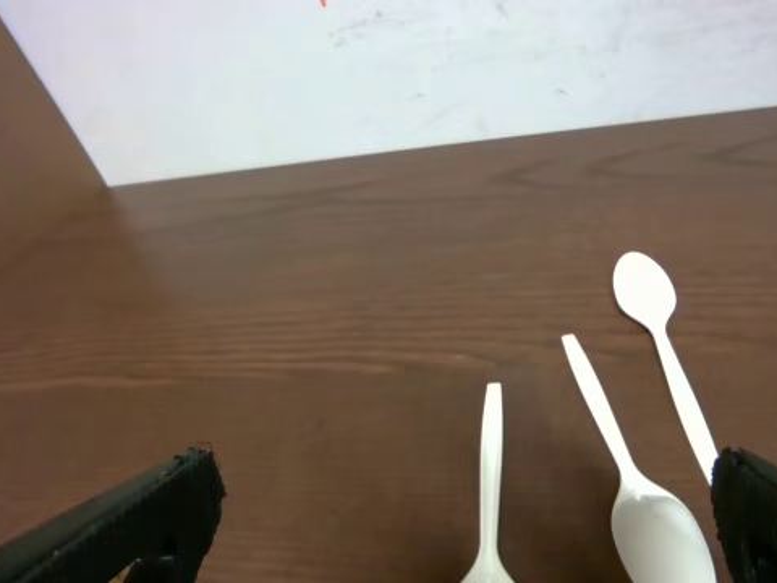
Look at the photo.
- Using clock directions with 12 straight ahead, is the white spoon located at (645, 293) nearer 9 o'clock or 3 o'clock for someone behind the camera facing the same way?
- 3 o'clock.
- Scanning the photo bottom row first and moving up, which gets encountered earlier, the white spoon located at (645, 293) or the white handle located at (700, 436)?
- The white handle.
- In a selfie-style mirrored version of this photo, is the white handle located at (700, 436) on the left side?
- Yes.
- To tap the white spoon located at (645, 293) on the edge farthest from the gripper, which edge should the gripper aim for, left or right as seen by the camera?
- Right.
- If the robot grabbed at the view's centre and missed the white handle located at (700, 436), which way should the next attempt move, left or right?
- Right.
